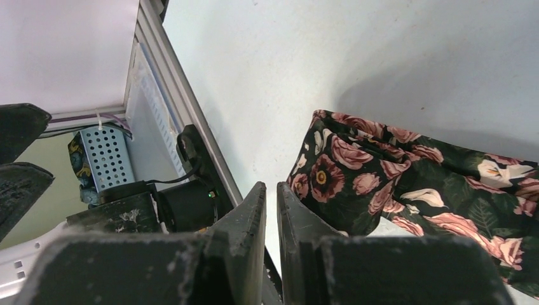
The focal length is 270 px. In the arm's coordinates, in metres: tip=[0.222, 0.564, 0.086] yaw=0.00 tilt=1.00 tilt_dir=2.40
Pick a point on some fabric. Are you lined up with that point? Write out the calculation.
Fabric: pixel (373, 171)
Where the gripper would land, going straight down: (347, 159)
Error right in the image: about 0.048 m
Error up in the image: about 0.016 m, ignoring height (the point only appears below the landing spot because of the viewpoint)
Image right, in the arm's axes = (cos(yaw), sin(yaw)) = (cos(0.00), sin(0.00)) = (1.000, 0.000)
Image up, in the arm's axes = (-sin(yaw), cos(yaw)) = (0.000, 1.000)
Move = error right * image right + error up * image up = 0.048 * (1.000, 0.000) + 0.016 * (0.000, 1.000) = (0.048, 0.016) m
Goal = tip + move = (0.222, 0.564) + (0.048, 0.016) = (0.270, 0.580) m
Length of the move = sqrt(0.048^2 + 0.016^2) = 0.051 m
Lined up (within 0.02 m)? 0.051 >= 0.02, so no
